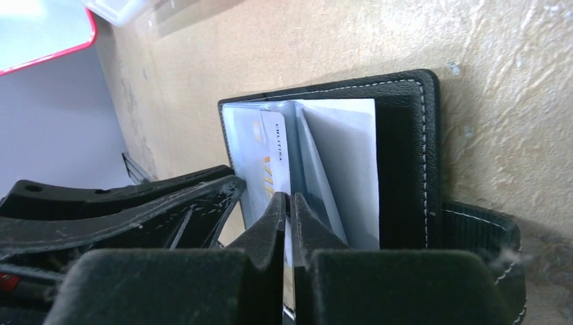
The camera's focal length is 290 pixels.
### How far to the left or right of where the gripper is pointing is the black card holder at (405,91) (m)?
It's 0.038 metres to the right.

